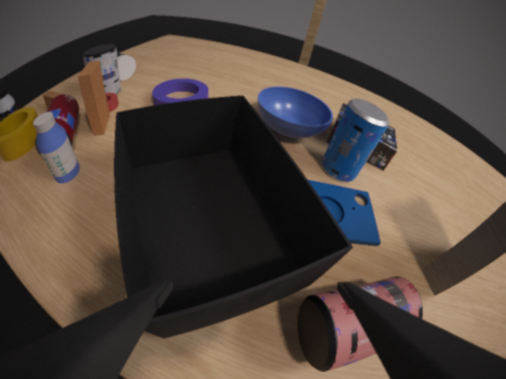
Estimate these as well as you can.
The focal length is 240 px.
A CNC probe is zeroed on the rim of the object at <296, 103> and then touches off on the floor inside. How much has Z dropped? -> 4.9 cm
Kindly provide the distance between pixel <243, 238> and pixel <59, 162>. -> 27.0 cm
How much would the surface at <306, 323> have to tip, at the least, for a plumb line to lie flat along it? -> 0°
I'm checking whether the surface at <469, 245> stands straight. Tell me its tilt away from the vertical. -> 0°
